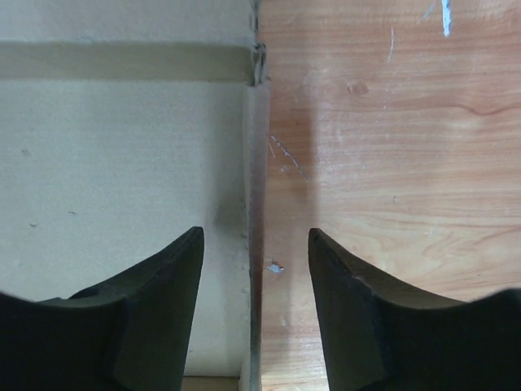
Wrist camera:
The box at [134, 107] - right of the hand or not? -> no
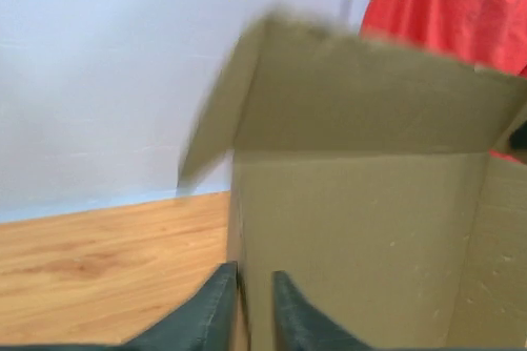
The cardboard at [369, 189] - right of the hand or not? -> yes
